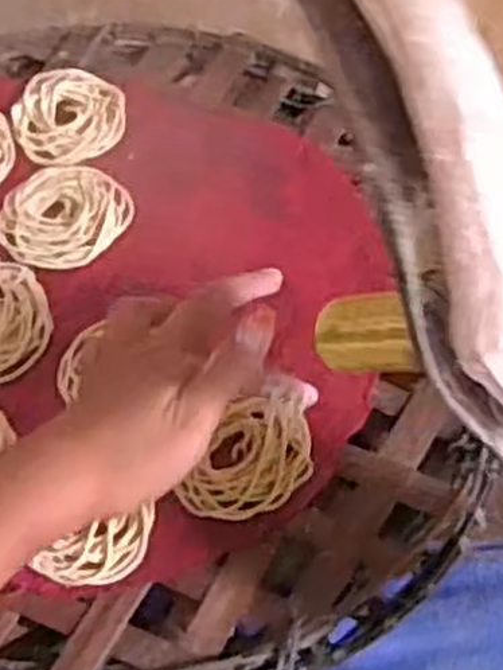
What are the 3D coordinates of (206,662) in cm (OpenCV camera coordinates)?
(-2.0, 14.5, 42.8)

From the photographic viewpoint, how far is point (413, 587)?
475 millimetres

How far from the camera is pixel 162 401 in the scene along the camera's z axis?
406 millimetres

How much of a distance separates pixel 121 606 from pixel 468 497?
177 mm

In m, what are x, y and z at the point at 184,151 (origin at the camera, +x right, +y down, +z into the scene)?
(-0.039, -0.107, 0.601)

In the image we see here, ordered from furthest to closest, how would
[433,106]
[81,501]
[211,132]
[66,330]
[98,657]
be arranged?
[211,132], [66,330], [98,657], [81,501], [433,106]

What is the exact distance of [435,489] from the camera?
0.481 meters

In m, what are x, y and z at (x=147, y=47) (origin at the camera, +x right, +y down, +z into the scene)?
(-0.065, -0.180, 0.654)

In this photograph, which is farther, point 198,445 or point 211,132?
point 211,132

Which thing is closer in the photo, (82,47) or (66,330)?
(66,330)

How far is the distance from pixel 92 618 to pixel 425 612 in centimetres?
19.8

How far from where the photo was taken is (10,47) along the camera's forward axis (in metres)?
0.656

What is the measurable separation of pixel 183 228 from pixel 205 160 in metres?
0.049

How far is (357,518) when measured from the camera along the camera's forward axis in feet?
1.570

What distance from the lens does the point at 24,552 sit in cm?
38.1

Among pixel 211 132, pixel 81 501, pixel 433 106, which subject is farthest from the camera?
pixel 211 132

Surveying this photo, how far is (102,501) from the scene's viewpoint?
1.290 feet

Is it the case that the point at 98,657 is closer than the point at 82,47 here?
Yes

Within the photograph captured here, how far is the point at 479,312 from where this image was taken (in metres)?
0.330

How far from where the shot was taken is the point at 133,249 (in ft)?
1.854

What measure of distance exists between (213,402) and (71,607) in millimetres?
125

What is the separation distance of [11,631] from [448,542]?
0.212m

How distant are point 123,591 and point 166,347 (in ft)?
0.374
